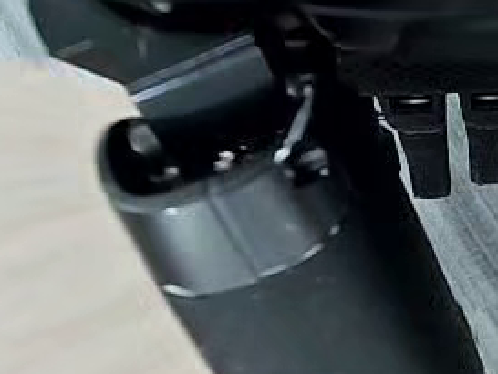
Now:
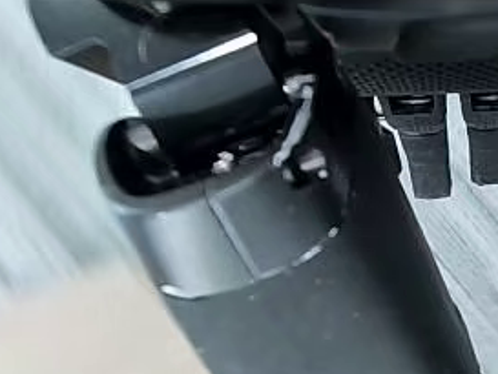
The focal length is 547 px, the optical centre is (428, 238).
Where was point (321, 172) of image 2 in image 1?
on the gripper
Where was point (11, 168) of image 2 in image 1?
hidden
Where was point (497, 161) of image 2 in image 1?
on the gripper
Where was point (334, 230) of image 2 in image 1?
on the gripper
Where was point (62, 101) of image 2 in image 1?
out of view
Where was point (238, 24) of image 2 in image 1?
on the gripper
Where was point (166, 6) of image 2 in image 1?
on the gripper
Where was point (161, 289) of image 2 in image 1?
on the gripper
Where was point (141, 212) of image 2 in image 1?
on the gripper
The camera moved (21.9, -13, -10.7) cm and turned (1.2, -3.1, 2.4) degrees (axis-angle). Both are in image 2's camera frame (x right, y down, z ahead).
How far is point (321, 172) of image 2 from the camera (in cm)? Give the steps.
Same point in image 1: it moves with the camera, so can't triangulate
Depth ≈ 5.7 cm
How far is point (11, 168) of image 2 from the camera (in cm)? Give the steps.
Same point in image 1: hidden, so can't triangulate
Depth ≈ 71.4 cm
